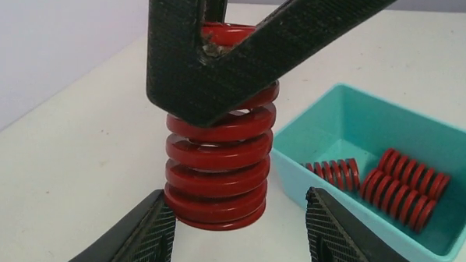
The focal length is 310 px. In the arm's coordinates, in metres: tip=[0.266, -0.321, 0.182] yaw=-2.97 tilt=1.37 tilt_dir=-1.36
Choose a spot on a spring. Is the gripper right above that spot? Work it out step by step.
Spring: pixel (220, 163)
Going straight down, the gripper lands at: (238, 209)
Error right in the image ≈ 0.001 m
Error up in the image ≈ -0.004 m
Image right, in the arm's axes = (cos(yaw), sin(yaw)) = (cos(-2.97), sin(-2.97)) = (-0.985, -0.171)
Image up, in the arm's axes = (-sin(yaw), cos(yaw)) = (0.171, -0.985)
Move = error right × image right + error up × image up = 0.001 × (-0.985, -0.171) + (-0.004) × (0.171, -0.985) = (-0.002, 0.004) m
Target = tip + move = (0.266, -0.321) + (-0.002, 0.004) = (0.264, -0.317) m
Length of the move = √((-0.002)² + 0.004²) = 0.004 m
Lined up (within 0.02 m)? 0.004 < 0.02, so yes
